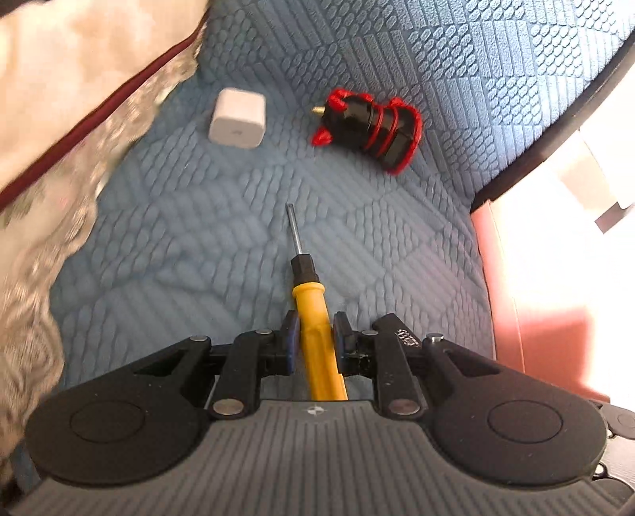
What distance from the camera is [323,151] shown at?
280mm

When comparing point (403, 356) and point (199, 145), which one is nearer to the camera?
point (403, 356)

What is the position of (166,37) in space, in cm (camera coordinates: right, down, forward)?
(-11.0, -15.4, 15.3)

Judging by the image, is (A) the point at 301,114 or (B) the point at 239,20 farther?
(A) the point at 301,114

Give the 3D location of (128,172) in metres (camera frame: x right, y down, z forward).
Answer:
(-0.139, -0.057, 0.181)

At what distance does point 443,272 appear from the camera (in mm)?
279

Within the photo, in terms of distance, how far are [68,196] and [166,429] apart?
5.97 inches

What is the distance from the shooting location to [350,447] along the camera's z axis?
5.0 cm

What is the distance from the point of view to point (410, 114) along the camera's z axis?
25.7cm

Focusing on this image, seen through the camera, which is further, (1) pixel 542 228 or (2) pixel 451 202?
(2) pixel 451 202

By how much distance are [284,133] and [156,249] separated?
162mm

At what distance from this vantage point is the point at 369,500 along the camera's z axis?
3.6 centimetres

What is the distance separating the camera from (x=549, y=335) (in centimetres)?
21.4

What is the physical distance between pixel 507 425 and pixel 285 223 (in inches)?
7.86

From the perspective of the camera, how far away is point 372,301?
0.752 feet

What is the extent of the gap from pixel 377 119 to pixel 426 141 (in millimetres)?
89

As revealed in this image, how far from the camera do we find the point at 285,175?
0.807ft
